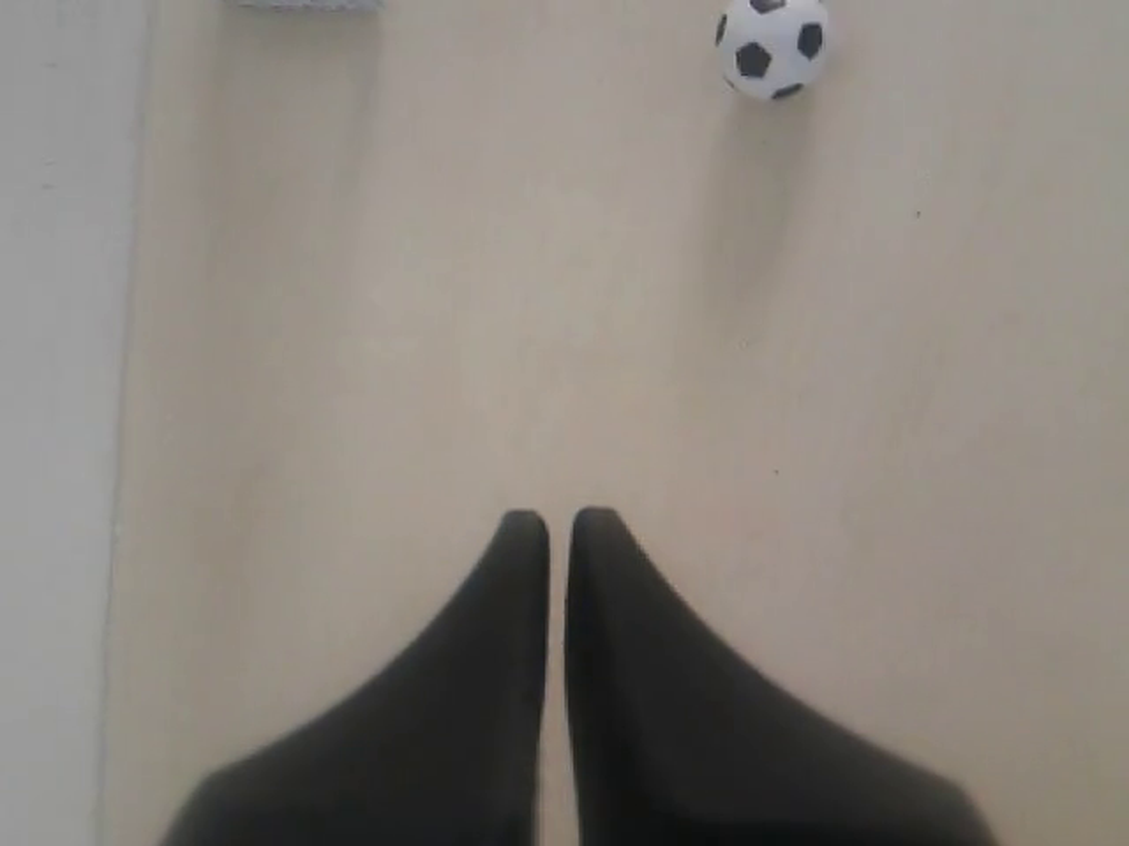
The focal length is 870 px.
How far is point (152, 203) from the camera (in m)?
0.441
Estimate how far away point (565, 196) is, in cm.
33.2
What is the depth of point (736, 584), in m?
0.312
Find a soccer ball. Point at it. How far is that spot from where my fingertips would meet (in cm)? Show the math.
Where the fingertips would meet: pixel (573, 615), depth: about 12.0 cm
Soccer ball: pixel (771, 46), depth: about 25.9 cm
Forward = object depth - fingertip depth = 25.9 - 12.0 = 13.9 cm
Right of the fingertips: about 6.1 cm
Down from the fingertips: about -13.2 cm
Straight-line distance = sqrt(forward^2 + right^2 + down^2) = sqrt(13.9^2 + 6.1^2 + (-13.2)^2) = 20.1 cm
